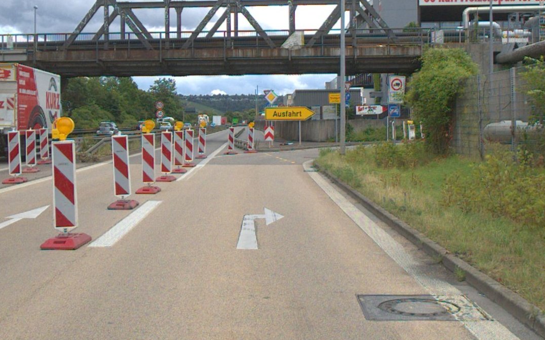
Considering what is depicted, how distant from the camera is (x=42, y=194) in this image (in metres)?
17.5

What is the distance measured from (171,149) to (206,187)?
2.61m

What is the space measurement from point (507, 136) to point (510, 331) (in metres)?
16.4

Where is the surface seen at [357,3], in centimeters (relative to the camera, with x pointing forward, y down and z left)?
(7006, -1367, -729)

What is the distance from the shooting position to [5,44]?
66.6m

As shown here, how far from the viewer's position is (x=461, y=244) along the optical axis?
9496 millimetres

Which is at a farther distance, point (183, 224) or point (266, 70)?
point (266, 70)

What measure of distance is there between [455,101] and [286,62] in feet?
126

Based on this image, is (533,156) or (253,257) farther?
(533,156)

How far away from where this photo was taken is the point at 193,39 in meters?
63.1

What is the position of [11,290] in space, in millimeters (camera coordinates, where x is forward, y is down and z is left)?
(7572, 1053, 2396)

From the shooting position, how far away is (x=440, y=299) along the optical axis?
7.40m

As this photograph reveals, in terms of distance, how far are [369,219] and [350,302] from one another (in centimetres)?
623

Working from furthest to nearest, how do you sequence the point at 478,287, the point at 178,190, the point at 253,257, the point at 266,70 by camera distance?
the point at 266,70 → the point at 178,190 → the point at 253,257 → the point at 478,287

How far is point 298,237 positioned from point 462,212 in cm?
258

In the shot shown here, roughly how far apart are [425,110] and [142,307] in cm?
2480

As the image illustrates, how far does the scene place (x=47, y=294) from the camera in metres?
7.46

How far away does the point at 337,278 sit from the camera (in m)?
8.37

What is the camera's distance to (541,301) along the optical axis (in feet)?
21.7

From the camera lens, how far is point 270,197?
17337mm

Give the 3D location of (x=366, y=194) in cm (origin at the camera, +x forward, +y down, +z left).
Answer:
(1656, 47, -188)

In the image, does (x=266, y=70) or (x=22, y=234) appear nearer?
(x=22, y=234)

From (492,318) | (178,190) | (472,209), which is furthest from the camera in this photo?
(178,190)
